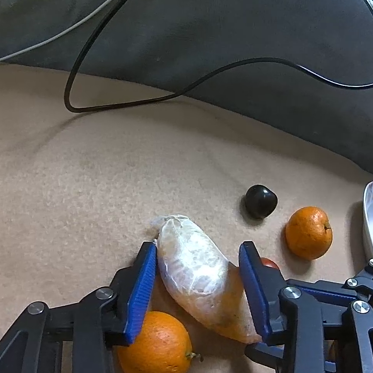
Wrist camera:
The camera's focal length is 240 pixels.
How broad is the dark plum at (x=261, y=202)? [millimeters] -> 25
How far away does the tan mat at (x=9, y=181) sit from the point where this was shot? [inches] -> 4.2
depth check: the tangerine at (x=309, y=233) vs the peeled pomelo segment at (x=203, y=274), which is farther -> tangerine
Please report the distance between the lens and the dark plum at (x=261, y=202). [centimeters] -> 16.4
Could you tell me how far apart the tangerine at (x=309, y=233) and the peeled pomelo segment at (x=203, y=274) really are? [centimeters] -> 8.9
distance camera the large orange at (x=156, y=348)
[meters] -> 0.078
